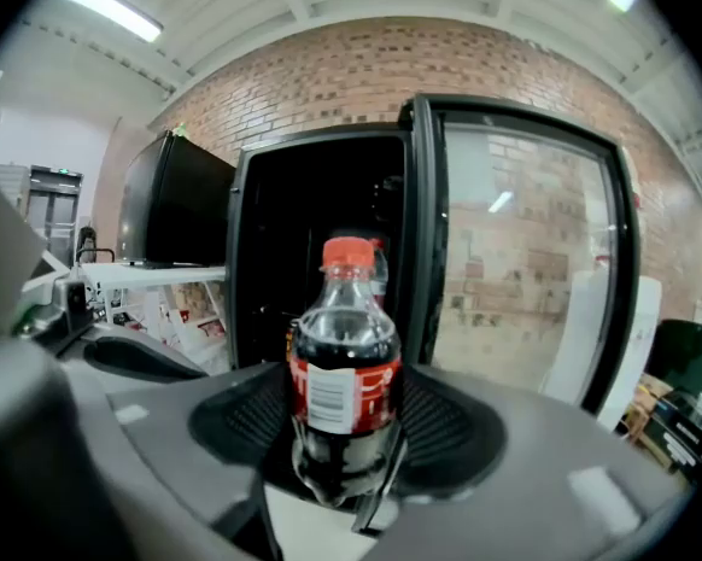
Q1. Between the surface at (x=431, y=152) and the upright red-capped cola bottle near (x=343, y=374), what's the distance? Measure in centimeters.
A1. About 24.8 centimeters.

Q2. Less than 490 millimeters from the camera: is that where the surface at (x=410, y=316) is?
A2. Yes.

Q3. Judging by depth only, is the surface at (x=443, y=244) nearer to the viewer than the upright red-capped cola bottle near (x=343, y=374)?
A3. No.

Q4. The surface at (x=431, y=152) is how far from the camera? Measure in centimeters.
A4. About 18.6 centimeters.

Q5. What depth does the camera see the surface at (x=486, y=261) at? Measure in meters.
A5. About 0.198 meters.

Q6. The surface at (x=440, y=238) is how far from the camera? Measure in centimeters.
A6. About 19.7 centimeters.

